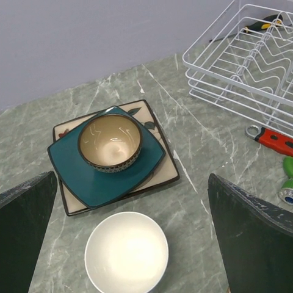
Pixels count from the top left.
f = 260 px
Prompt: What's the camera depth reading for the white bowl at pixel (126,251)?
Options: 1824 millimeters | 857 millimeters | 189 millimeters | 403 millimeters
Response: 403 millimeters

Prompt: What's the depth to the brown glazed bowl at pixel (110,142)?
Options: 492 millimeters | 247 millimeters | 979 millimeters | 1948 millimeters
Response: 492 millimeters

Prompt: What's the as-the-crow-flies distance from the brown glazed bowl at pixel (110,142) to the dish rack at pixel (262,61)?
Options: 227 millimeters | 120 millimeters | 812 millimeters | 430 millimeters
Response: 430 millimeters

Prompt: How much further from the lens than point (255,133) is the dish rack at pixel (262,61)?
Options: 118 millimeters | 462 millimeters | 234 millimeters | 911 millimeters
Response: 118 millimeters

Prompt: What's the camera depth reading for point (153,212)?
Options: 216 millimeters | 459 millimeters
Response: 459 millimeters

